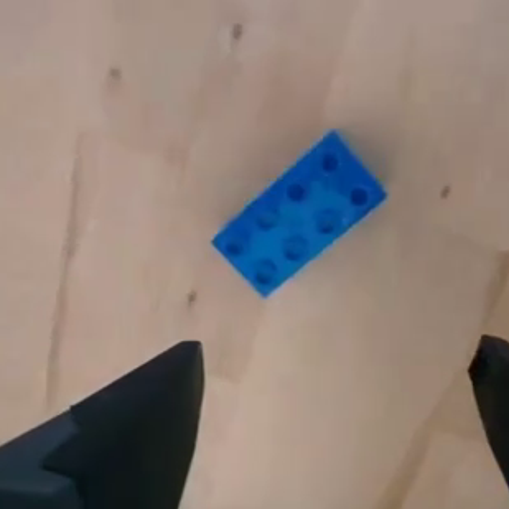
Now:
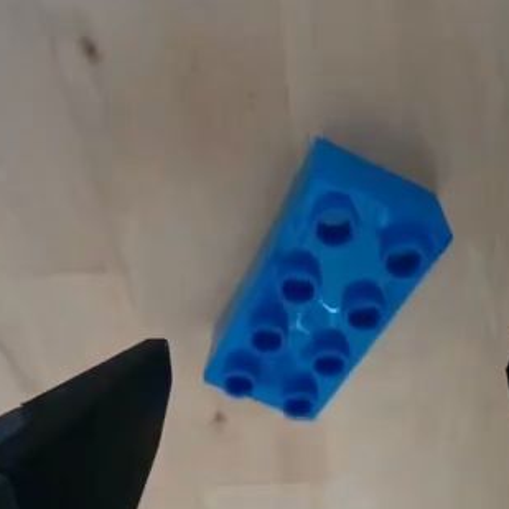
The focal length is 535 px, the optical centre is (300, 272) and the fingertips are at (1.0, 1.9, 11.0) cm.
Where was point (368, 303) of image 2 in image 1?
[329, 222]
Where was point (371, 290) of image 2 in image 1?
[333, 215]
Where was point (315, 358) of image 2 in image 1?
[287, 246]
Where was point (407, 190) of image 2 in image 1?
[369, 173]
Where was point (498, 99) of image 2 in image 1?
[431, 143]
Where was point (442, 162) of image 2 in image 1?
[393, 168]
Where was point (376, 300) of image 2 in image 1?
[333, 223]
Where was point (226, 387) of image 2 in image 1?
[224, 250]
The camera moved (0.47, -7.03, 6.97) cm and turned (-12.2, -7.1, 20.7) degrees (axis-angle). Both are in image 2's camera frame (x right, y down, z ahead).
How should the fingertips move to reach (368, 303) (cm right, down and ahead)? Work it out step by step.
In image 1: (329, 222)
Lens distortion: small
Without the rotation = (329, 222) rotated by (12.2, 7.1, -20.7) degrees = (356, 84)
Shift in y = 84 - 303 = -219 px
Pixels from centre = 84 - 272 = -188 px
Depth = (focal length · move down - pixels from centre · move ahead) / shift = (535 · (-7.03) - (-188) · 6.97) / (-219) = (-3761.05 - (-1310.36)) / (-219) = -2450.69 / (-219) = 11.2 cm
Right of the camera = (x - centre x) · depth / focal length = (368 - 300) · 11.2 / 535 = 1.4 cm
Down from the camera = (y - centre y) · depth / focal length = (303 - 272) · 11.2 / 535 = 0.6 cm
From the fingertips = (right, down, depth) - fingertips = (1.4, 0.6, 11.2) - (1.0, 1.9, 11.0) = (0.4, -1.3, 0.2) cm
Between the fingers? maybe
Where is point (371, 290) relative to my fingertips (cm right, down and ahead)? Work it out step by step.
In image 1: (333, 215)
Lens distortion: small
Without the rotation = (333, 215) rotated by (12.2, 7.1, -20.7) degrees = (357, 75)
Shift in y = 75 - 290 = -215 px
Pixels from centre = 75 - 272 = -197 px
Depth = (focal length · move down - pixels from centre · move ahead) / shift = (535 · (-7.03) - (-197) · 6.97) / (-215) = (-3761.05 - (-1373.09)) / (-215) = -2387.96 / (-215) = 11.1 cm
Right of the camera = (x - centre x) · depth / focal length = (371 - 300) · 11.1 / 535 = 1.5 cm
Down from the camera = (y - centre y) · depth / focal length = (290 - 272) · 11.1 / 535 = 0.4 cm
From the fingertips = (right, down, depth) - fingertips = (1.5, 0.4, 11.1) - (1.0, 1.9, 11.0) = (0.5, -1.5, 0.1) cm
Between the fingers? maybe
